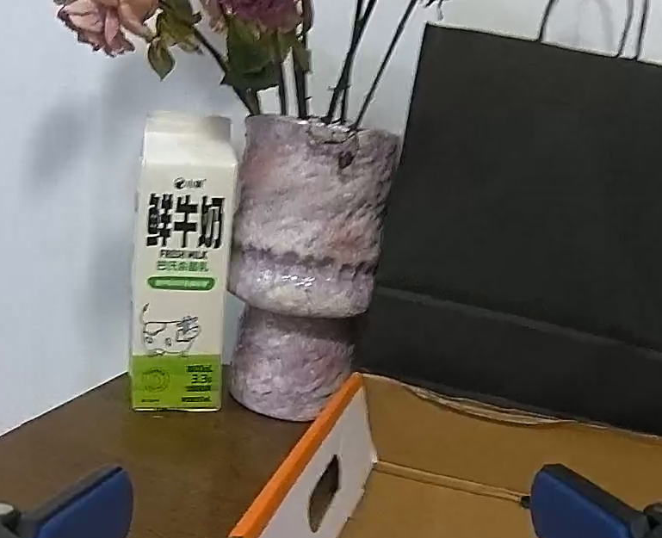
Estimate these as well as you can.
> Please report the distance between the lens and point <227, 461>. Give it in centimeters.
Somewhere near 43.2cm.
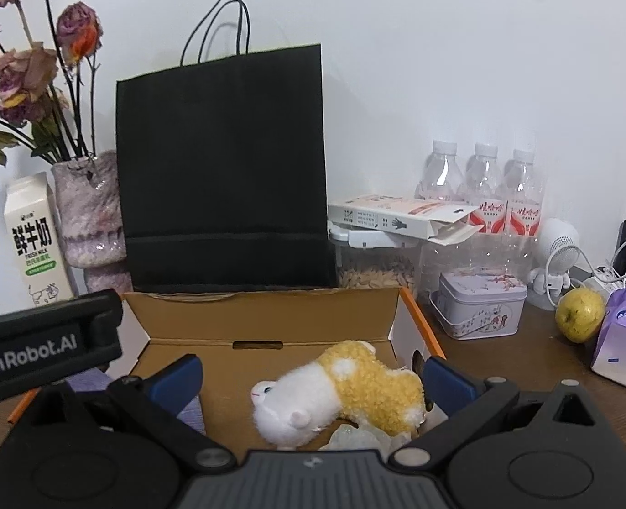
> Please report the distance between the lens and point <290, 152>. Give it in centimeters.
Somewhere near 33.1cm.
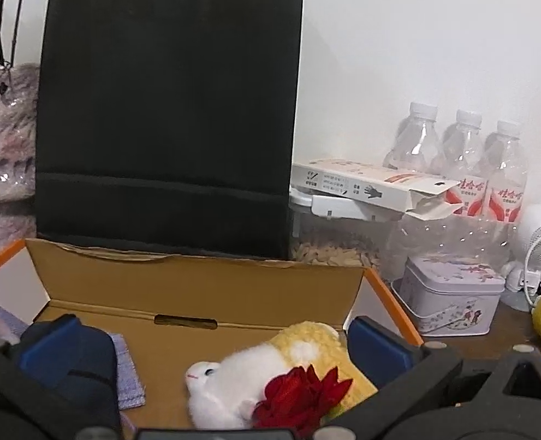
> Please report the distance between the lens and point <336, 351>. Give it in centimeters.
Somewhere near 25.9cm.
